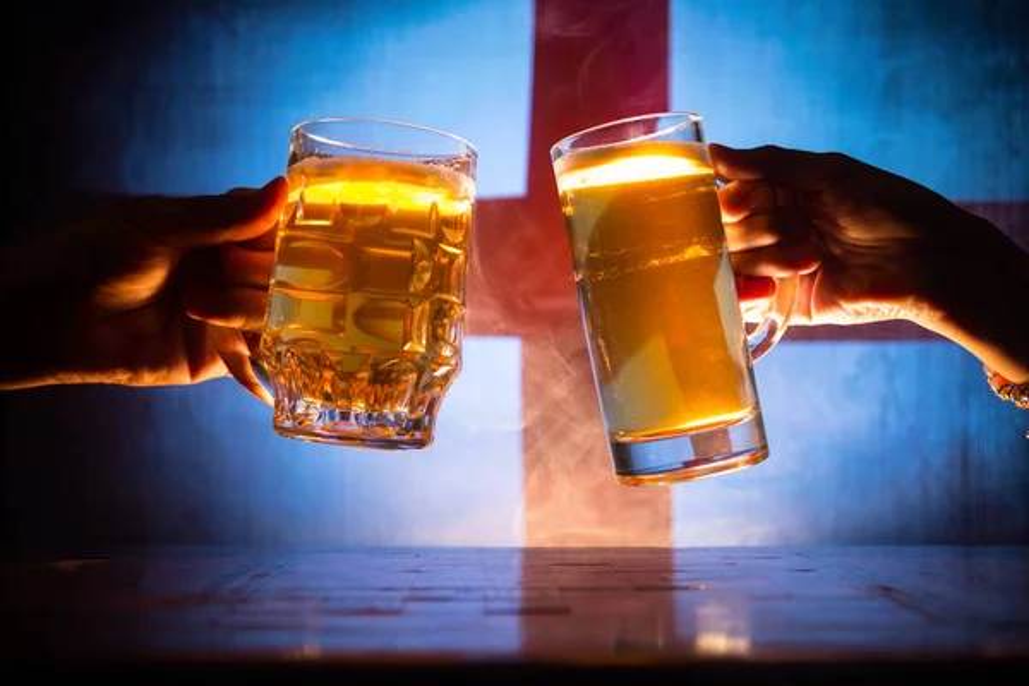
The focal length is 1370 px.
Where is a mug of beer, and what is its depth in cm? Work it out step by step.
Position in the image: (664, 299)
Endpoints: (623, 120), (702, 474)
Size in pixels = √((702 - 623)² + (474 - 120)²) = 363 px
True size ≈ 17.0 cm
Depth = focal length × true size / size in pixels = 1370 × 17.0 / 363 = 64.2 cm
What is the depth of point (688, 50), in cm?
92.2
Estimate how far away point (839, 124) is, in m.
0.918
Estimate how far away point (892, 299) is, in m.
0.783
